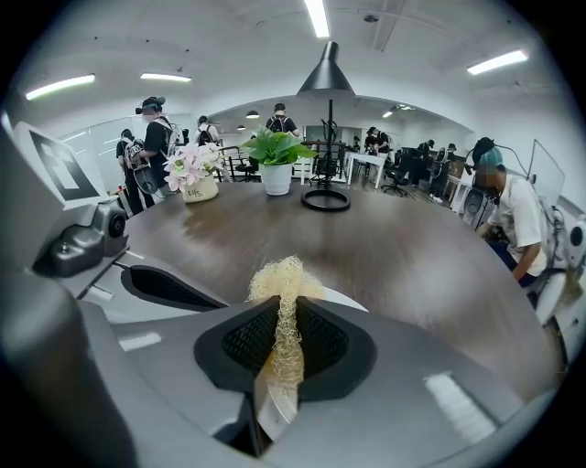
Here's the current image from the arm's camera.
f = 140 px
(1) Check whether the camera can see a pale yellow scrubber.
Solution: Yes
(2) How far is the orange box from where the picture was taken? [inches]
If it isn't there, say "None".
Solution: None
